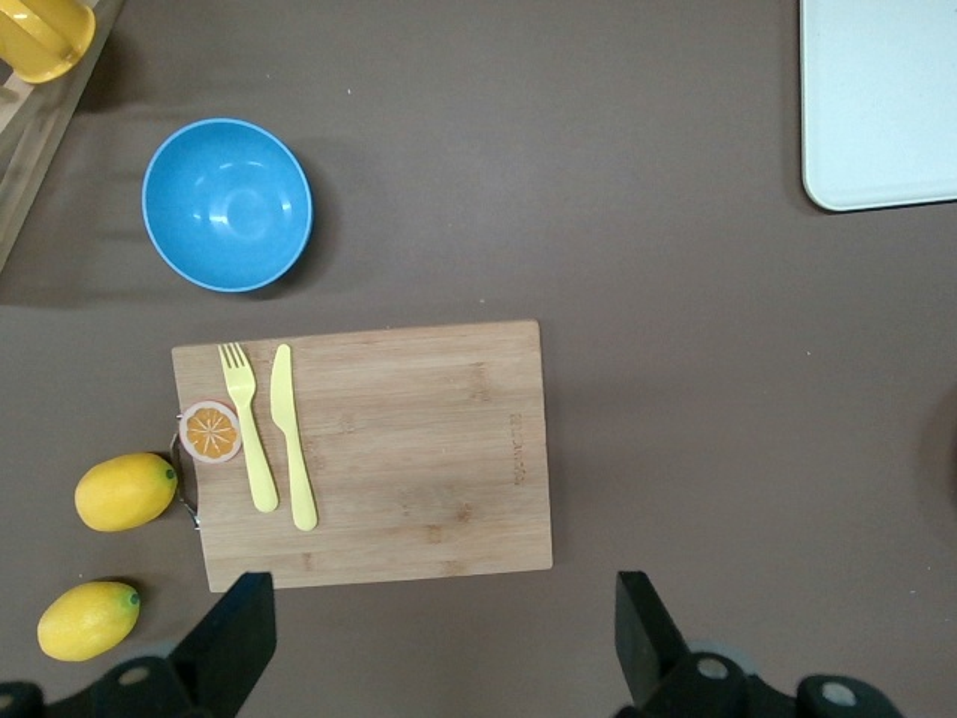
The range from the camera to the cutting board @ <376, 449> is 53.1 cm.
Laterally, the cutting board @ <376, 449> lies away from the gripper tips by 8.8 cm to the left.
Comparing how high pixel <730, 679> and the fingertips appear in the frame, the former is lower.
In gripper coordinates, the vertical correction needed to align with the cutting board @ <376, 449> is 4.7 cm down.
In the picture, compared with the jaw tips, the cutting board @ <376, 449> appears higher.
